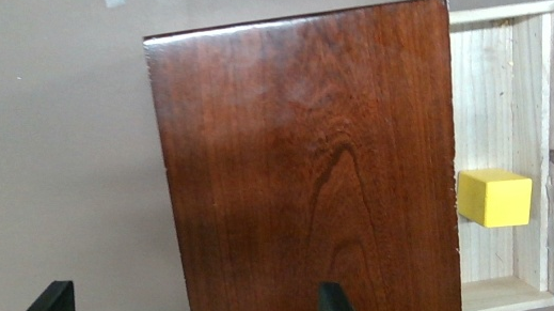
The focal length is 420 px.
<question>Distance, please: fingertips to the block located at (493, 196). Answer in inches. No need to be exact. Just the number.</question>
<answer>15</answer>
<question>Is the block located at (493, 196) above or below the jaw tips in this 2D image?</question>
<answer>above</answer>
